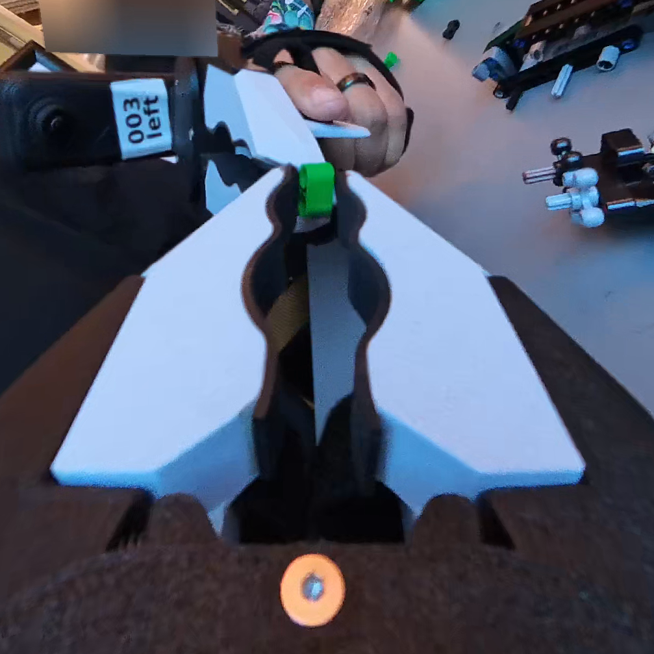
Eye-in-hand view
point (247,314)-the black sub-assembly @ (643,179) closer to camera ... point (247,314)
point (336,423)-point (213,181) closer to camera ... point (213,181)
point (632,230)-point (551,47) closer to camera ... point (632,230)
